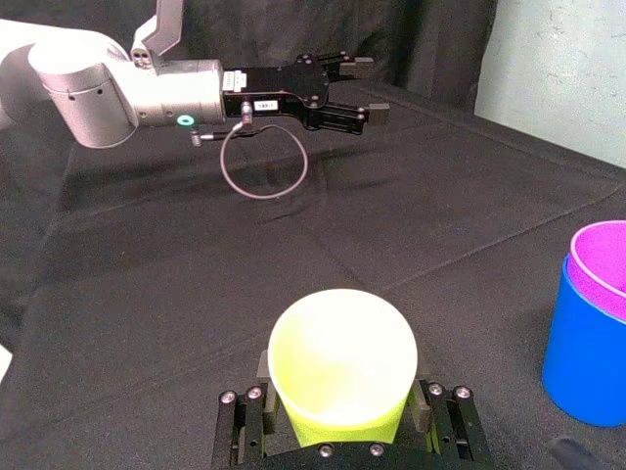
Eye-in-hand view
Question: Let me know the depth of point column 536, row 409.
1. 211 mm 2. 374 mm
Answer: 1

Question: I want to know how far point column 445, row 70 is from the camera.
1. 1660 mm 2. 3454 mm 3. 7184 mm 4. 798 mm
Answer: 4

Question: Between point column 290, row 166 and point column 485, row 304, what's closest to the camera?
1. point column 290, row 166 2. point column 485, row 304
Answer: 2

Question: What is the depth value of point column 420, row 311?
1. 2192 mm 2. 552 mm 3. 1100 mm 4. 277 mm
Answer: 4

